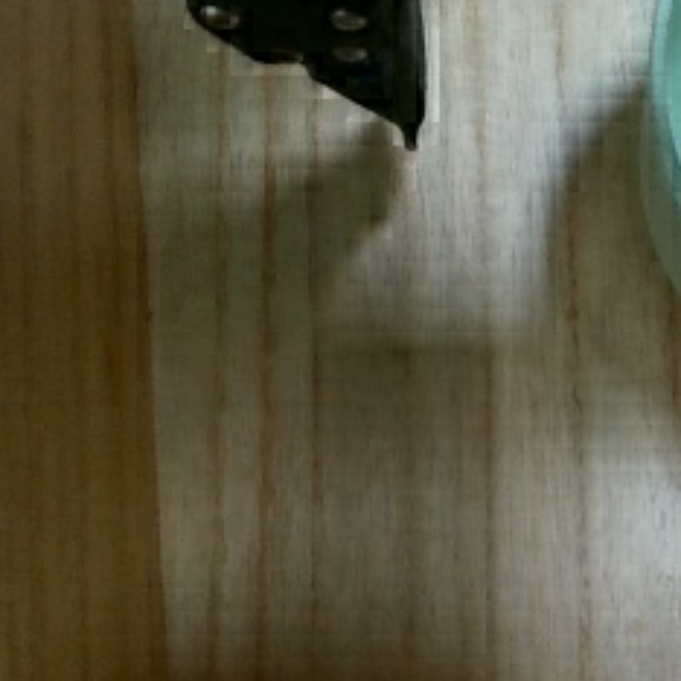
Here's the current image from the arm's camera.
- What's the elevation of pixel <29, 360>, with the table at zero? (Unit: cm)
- approximately 4.8 centimetres
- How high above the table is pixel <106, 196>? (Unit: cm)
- approximately 1.8 centimetres
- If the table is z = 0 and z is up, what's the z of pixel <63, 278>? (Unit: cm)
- approximately 3.6 centimetres
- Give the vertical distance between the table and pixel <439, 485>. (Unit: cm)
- approximately 0.0 centimetres
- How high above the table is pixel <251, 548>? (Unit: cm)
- approximately 0.0 centimetres
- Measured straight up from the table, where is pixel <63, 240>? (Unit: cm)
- approximately 3.6 centimetres
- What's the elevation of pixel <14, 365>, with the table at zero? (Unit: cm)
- approximately 5.2 centimetres
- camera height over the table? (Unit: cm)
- approximately 18.7 centimetres
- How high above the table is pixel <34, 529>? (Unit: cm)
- approximately 4.7 centimetres
